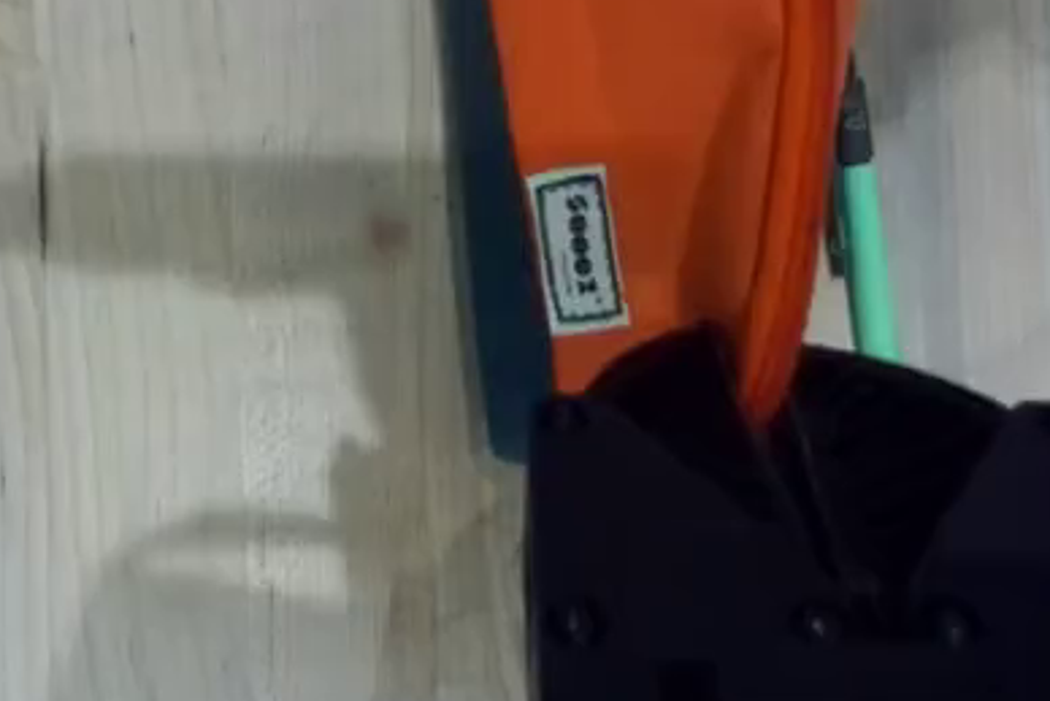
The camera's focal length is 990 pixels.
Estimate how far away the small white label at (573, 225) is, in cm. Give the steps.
Physical size ≈ 3.5 cm
Opposite edges: (564, 168), (591, 331)
Size in pixels = √((591 - 564)² + (331 - 168)²) = 165 px
Distance from the camera = focal length × physical size / size in pixels = 990 × 3.5 / 165 = 21.0 cm
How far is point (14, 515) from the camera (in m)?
0.240
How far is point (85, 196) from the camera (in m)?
0.245
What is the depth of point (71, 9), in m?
0.246
